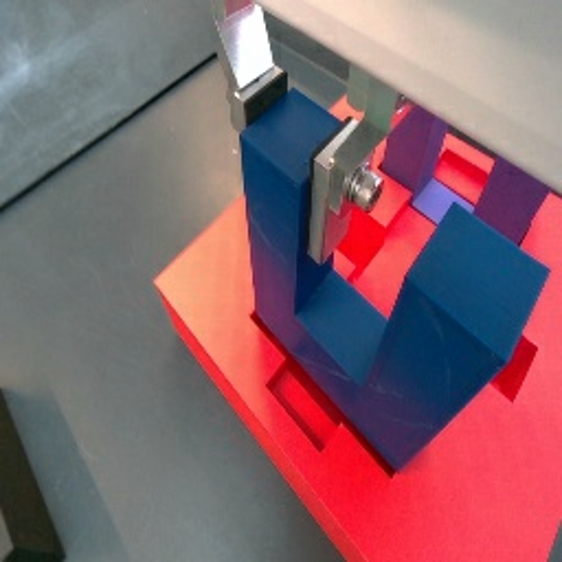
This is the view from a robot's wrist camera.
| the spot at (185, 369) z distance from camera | 258 mm |
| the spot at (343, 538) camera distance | 170 mm |
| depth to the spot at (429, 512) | 160 mm |
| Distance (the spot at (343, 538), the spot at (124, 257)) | 247 mm |
